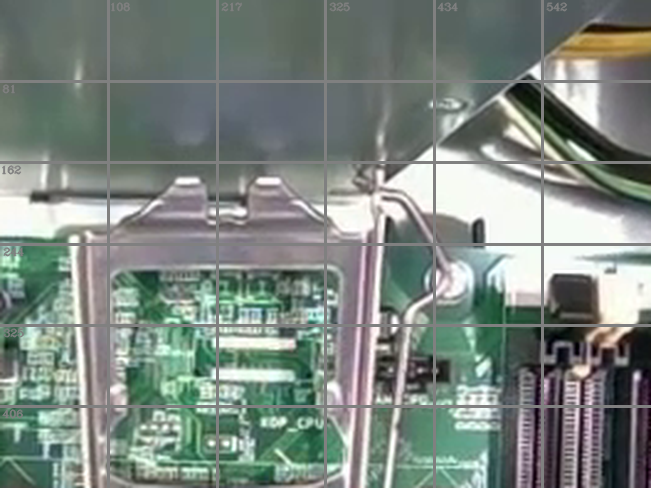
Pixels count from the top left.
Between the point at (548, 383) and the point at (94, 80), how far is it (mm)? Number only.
105

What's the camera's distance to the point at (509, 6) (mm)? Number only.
83

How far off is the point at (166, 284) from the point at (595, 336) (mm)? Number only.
73

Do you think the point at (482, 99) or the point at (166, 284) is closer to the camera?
point at (482, 99)

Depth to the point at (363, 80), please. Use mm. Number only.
105

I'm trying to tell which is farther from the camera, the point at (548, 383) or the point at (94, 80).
point at (548, 383)

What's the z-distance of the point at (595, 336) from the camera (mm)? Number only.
169

